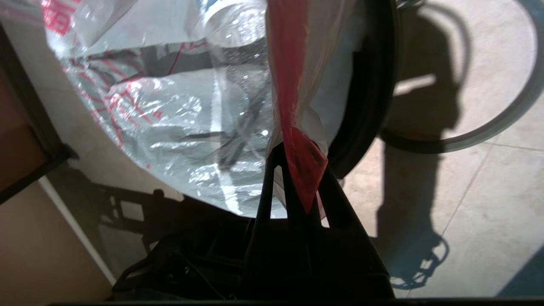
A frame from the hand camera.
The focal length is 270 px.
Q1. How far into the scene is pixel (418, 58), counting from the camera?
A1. 40.6 cm

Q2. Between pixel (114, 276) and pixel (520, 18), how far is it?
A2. 133.9 cm

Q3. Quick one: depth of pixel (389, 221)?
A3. 59.3 cm

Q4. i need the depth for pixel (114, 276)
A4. 105.5 cm

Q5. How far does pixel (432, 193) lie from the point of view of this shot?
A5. 52.8 cm

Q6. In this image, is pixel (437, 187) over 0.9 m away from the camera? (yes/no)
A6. no

